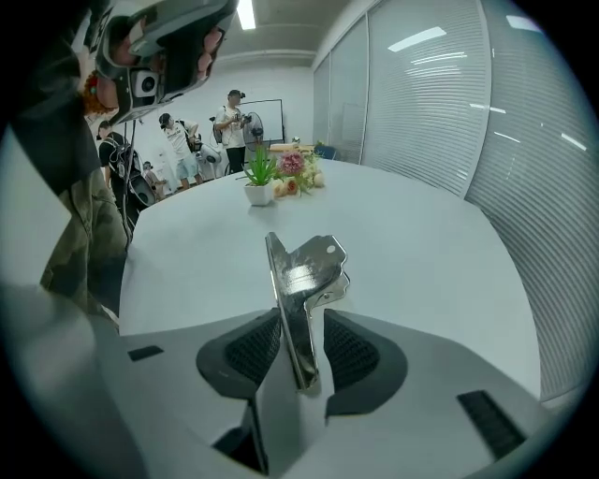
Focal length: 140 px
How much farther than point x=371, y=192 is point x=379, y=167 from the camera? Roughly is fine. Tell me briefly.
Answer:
Depth difference is 75 centimetres.
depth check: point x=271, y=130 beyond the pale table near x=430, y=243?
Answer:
yep
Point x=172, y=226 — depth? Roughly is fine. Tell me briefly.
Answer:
Point x=172, y=226 sits about 24 centimetres away.
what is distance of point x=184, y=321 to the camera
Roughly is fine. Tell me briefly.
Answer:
About 10 centimetres from the camera.
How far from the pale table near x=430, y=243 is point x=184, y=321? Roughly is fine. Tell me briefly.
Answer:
My estimate is 34 centimetres.
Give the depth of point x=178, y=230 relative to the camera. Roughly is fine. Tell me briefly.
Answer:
I'd say 22 centimetres.
